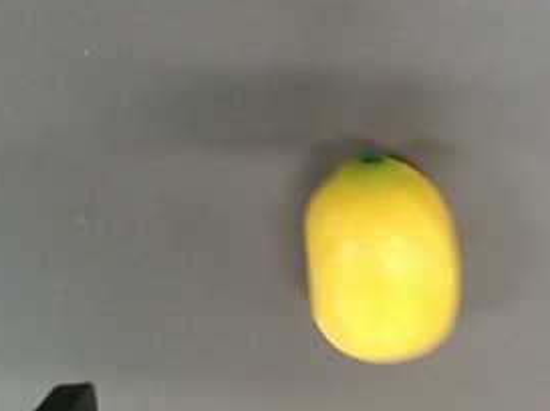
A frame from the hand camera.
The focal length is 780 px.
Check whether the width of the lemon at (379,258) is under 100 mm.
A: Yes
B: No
A
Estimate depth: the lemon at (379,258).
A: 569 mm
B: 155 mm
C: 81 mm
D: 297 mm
D
